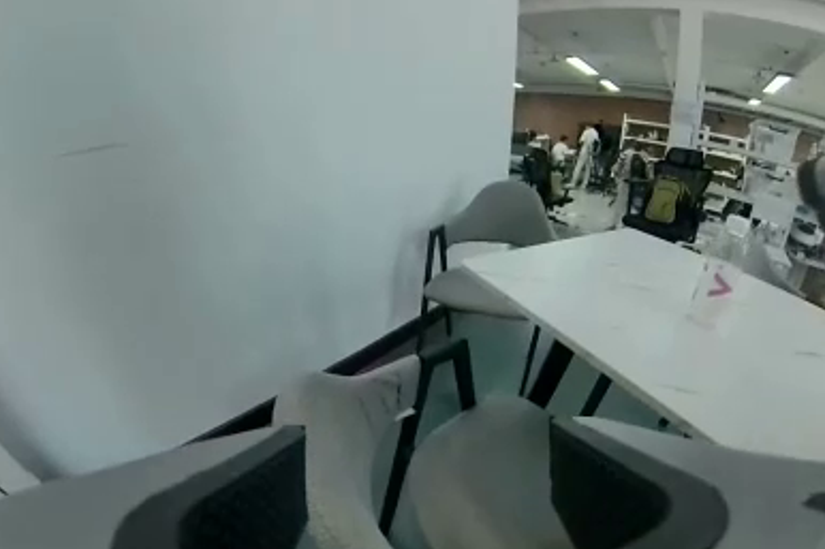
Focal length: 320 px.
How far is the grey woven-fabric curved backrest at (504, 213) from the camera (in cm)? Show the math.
Physical span ≈ 38.4 cm
Endpoints: (456, 213), (546, 213)
Span in pixels = 546 - 456 = 90 px
Depth = focal length × physical span / span in pixels = 320 × 38.4 / 90 = 136.5 cm
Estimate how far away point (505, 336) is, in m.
1.66
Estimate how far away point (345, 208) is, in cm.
111.2
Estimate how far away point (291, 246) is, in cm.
99.2
